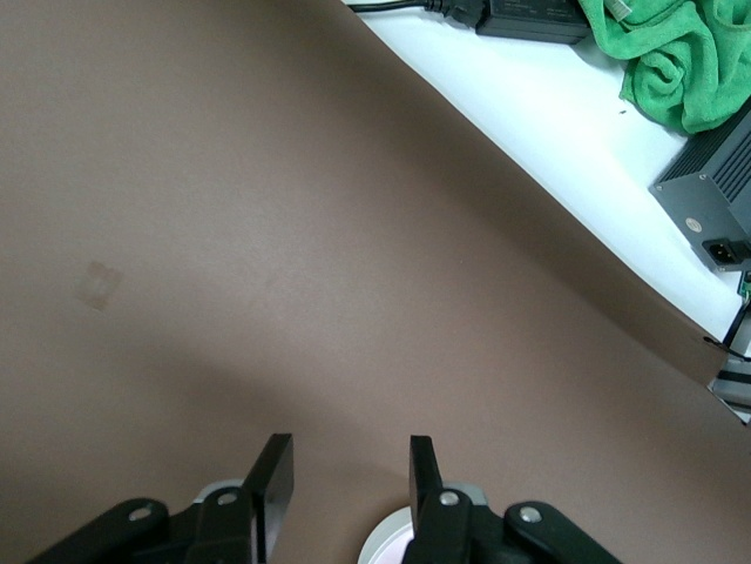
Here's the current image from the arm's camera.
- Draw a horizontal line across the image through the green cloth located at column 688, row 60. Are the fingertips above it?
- no
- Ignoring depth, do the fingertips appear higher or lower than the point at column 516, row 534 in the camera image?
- higher
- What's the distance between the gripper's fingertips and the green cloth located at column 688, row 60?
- approx 445 mm
